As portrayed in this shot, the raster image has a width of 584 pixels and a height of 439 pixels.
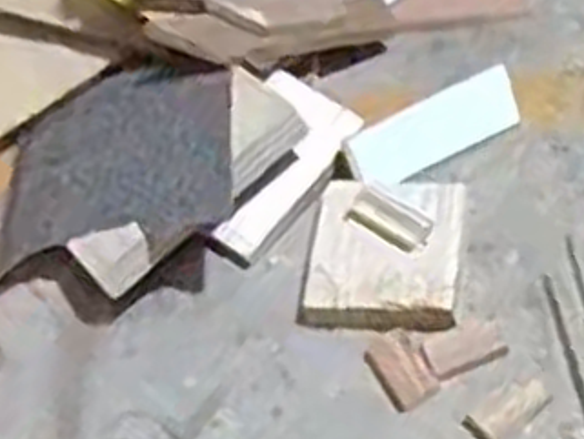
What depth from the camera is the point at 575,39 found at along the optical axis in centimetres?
67.8

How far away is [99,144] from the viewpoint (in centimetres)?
64.8

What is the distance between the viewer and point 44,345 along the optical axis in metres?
0.620

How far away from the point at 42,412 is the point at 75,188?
0.373 ft

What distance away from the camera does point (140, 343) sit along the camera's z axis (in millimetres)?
610

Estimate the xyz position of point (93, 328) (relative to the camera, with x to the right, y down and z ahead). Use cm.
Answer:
(-9.5, 5.3, 61.9)

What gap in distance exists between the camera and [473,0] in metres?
0.707

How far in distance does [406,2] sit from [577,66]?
0.109 meters

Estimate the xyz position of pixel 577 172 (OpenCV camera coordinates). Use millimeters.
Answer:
(149, -24, 621)

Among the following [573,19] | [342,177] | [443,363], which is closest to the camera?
[443,363]

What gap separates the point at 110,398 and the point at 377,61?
0.779ft

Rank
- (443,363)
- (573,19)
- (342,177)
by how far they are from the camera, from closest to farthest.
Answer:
(443,363) < (342,177) < (573,19)

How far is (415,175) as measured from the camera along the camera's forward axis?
2.064ft

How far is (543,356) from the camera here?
561mm

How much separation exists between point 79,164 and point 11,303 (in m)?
0.077

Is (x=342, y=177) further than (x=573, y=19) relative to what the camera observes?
No

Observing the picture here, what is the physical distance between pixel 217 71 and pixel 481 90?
0.452 feet

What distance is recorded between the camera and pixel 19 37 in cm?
70.2

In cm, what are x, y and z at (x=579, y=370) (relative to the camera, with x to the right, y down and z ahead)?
(13.3, 7.0, 55.3)

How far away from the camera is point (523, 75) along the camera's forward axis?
26.10 inches

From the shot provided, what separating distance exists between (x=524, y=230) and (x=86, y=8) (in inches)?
10.41

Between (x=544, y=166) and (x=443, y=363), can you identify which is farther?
(x=544, y=166)
